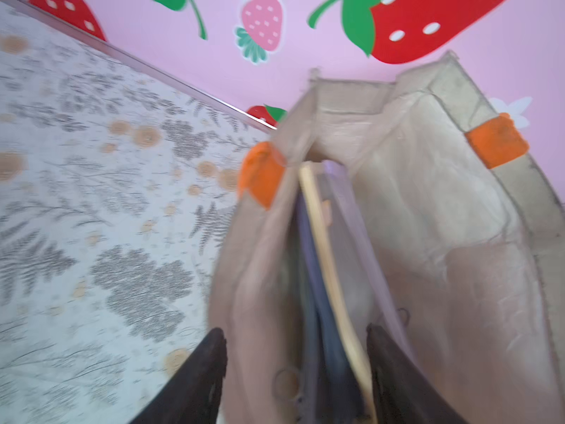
For the point at x=14, y=44 and the point at x=305, y=264, which is farther from the camera?
Answer:
The point at x=14, y=44.
Straight-line distance, the point at x=104, y=398 to the point at x=554, y=96?
Answer:
0.600 m.
Less than 0.6 m between the lens and the point at x=52, y=295?
Answer:
Yes.
how far away is the point at x=172, y=15 from the camera in this shot
Answer:
0.376 m.
What's the range from the camera to the point at x=104, y=398?
Answer:
0.266 m.
Depth estimate for the point at x=554, y=96, please.
Answer:
0.262 m.
